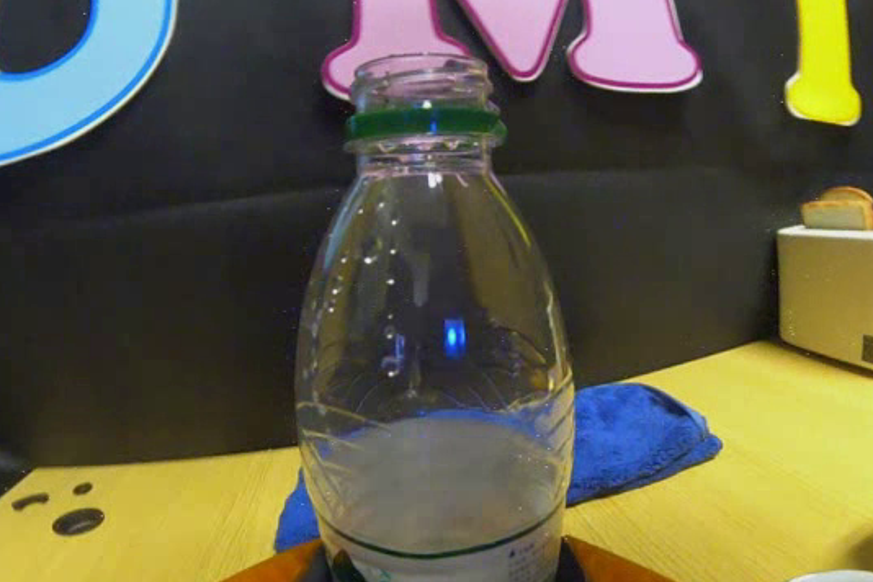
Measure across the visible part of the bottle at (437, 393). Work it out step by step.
Physical size ≈ 5.5 cm
Edges: (296, 393), (573, 393)
Size in pixels = 573 - 296 = 277 px
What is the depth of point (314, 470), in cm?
10.3
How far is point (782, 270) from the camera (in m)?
0.531
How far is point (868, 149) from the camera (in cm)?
50.7
